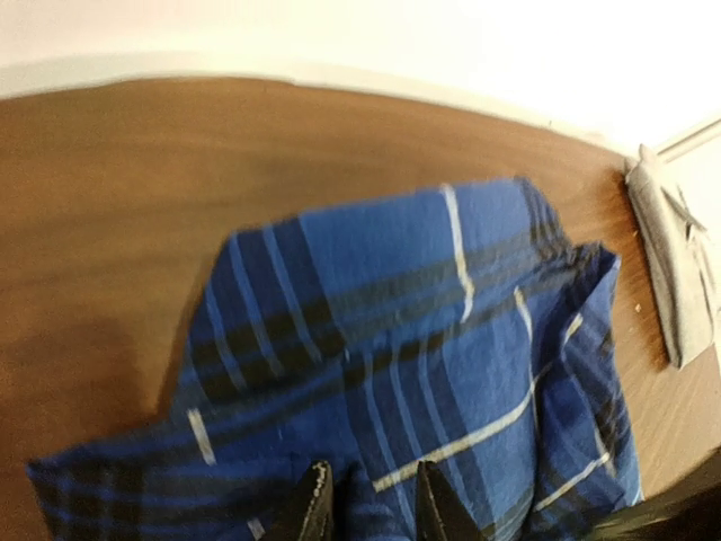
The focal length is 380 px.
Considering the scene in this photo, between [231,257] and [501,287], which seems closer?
[231,257]

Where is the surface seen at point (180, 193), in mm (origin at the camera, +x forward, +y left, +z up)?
(117, 65, 30)

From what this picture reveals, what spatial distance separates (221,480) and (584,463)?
0.439 feet

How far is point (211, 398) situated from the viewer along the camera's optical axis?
0.09 meters

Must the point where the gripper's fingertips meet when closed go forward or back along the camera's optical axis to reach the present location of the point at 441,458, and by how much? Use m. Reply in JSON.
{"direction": "forward", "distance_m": 0.021}

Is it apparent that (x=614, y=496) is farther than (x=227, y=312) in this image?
Yes

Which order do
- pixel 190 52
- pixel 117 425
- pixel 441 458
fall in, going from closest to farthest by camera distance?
pixel 117 425 → pixel 441 458 → pixel 190 52

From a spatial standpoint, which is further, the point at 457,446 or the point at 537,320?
the point at 537,320

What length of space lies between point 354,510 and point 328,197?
112 mm

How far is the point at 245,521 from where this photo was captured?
0.08 meters

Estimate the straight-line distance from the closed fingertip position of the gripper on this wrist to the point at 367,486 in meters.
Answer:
0.01

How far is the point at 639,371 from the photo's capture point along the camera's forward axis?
0.780 ft

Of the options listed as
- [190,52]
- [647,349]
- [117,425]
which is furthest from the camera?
[647,349]

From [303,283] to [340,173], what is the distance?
76mm

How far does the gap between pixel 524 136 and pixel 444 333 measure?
19.0cm

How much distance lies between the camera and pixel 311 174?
0.14 m

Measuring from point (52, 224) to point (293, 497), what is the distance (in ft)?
0.36

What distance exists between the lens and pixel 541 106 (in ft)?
0.95

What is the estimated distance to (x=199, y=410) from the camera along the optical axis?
8.8 centimetres

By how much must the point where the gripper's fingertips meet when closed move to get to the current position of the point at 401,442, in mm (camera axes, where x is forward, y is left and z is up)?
(18, -9, 3)

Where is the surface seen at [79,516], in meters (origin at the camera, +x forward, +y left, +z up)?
(0.063, 0.074, -0.060)

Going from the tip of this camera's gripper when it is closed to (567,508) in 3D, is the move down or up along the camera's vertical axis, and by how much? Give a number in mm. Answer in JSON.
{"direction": "down", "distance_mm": 41}

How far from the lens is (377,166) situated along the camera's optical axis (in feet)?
0.54

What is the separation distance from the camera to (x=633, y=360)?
0.775 feet

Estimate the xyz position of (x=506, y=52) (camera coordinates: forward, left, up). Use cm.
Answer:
(21.2, -9.1, 15.4)

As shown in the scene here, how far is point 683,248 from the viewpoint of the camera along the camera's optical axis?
296 millimetres

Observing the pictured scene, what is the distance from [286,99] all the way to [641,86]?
35.9 centimetres
